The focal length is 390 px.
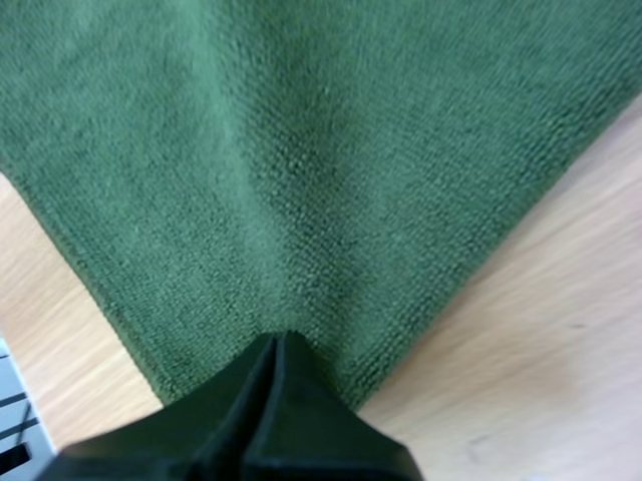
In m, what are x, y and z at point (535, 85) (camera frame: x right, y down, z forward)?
(0.052, -0.039, 0.095)

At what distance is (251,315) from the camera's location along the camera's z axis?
0.120m

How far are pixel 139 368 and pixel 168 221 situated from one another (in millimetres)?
50

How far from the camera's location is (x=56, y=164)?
5.60 inches

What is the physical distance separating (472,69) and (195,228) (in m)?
0.094

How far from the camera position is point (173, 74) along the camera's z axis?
127mm

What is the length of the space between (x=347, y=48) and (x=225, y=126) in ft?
0.140

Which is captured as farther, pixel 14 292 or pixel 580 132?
pixel 14 292

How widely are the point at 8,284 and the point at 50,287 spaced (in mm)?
24

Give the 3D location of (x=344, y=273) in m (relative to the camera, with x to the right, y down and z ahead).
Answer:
(0.005, 0.008, 0.110)

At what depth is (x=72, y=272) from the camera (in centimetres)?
14.9

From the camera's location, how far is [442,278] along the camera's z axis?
10.1 centimetres

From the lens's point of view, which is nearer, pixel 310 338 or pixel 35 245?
pixel 310 338

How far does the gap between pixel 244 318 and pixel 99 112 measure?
0.297 feet

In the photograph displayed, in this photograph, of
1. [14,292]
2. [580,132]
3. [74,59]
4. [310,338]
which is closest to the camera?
[580,132]

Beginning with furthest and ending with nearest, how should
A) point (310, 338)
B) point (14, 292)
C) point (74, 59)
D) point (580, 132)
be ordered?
point (14, 292), point (74, 59), point (310, 338), point (580, 132)

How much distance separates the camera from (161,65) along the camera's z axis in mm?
128

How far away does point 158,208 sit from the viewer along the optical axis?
0.130 m

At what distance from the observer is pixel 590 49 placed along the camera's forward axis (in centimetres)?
9.1

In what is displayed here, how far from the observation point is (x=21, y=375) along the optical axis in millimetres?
159

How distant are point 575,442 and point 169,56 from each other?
0.163m

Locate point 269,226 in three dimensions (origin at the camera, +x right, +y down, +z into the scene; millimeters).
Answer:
(-17, -5, 115)
